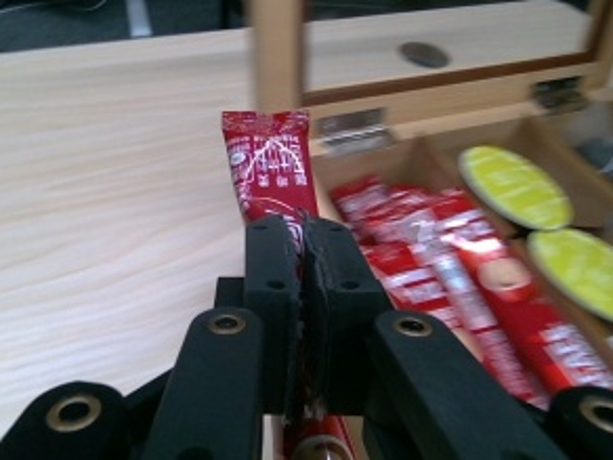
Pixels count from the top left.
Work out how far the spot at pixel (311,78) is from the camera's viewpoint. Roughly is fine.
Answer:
40 centimeters.
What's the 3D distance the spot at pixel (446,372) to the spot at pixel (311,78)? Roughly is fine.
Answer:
37 centimeters.
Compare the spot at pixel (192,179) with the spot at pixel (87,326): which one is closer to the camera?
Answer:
The spot at pixel (87,326).
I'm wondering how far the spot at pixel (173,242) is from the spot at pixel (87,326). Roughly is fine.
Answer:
7 centimeters.
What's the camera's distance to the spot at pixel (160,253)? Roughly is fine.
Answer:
25 centimeters.
